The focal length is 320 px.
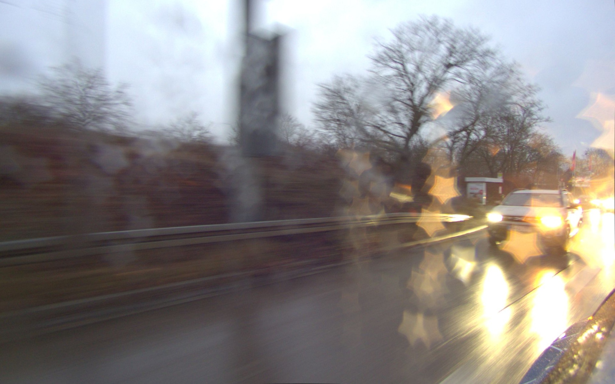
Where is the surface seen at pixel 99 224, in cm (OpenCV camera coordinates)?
(-359, 62, 559)

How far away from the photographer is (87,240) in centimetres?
445

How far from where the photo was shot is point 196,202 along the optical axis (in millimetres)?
7648

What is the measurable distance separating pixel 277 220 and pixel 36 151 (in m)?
5.75

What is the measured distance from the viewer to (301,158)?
17409 mm

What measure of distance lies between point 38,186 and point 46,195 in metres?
0.57

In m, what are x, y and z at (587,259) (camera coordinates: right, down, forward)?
(6.46, 1.57, 7.24)

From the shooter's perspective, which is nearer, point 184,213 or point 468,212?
point 184,213

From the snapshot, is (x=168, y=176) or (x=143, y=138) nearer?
(x=168, y=176)

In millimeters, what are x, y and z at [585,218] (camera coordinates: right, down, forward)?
(8980, 930, 10126)

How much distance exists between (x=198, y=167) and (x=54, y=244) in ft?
17.3

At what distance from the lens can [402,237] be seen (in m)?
8.78

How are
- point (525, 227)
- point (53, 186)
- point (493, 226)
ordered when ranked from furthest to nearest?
point (493, 226), point (525, 227), point (53, 186)

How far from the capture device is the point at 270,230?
6.35 m

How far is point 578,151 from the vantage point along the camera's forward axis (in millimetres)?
68096

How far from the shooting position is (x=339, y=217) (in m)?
7.66

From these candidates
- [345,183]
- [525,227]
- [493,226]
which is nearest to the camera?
[525,227]

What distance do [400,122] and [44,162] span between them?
17.2 metres

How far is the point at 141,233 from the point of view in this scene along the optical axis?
4857 millimetres

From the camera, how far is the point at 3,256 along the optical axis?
3920 millimetres

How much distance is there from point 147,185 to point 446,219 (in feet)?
32.9

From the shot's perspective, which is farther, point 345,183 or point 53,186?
point 345,183

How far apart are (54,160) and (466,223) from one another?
1327 cm
